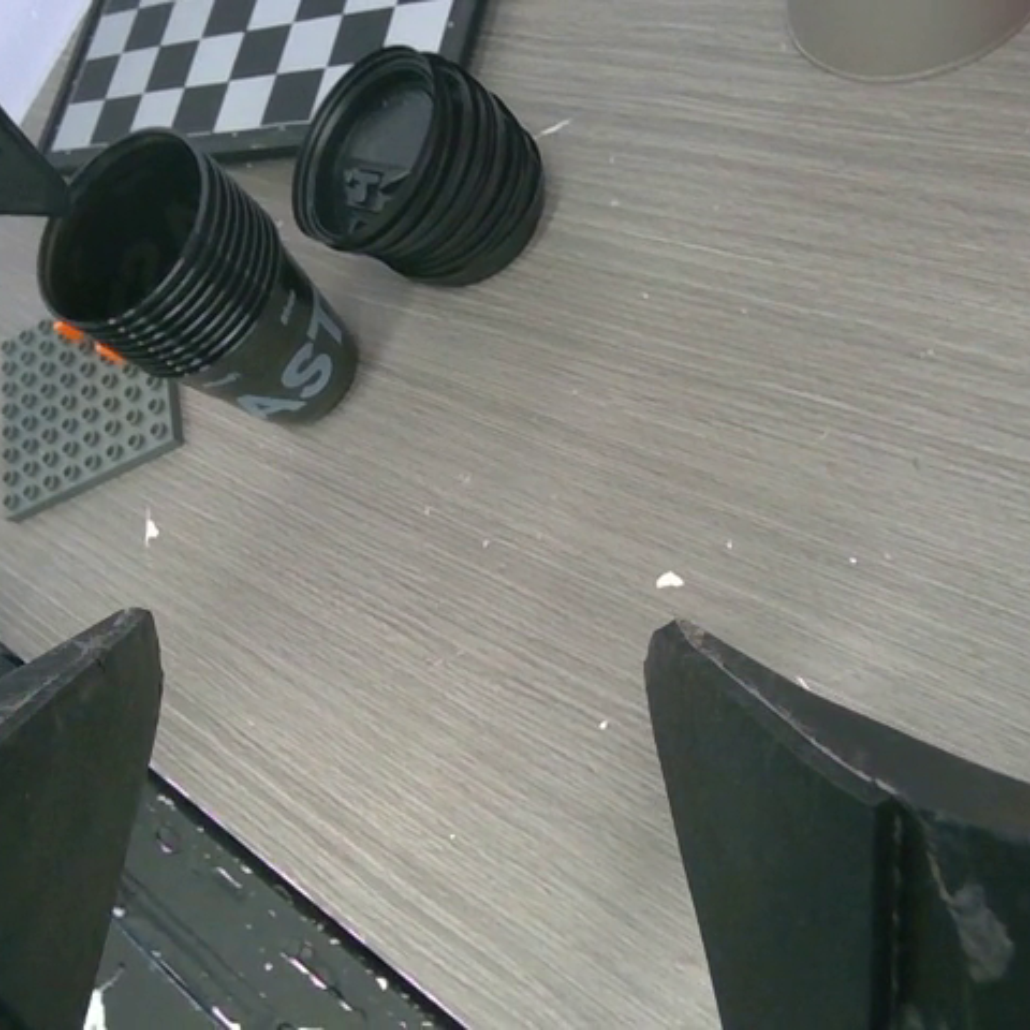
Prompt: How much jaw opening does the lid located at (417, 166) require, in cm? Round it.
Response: approx. 12 cm

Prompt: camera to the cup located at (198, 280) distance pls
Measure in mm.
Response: approx. 353 mm

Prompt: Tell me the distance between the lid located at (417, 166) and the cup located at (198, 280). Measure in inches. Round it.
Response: approx. 4 in

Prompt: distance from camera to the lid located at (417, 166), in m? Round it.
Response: approx. 0.39 m

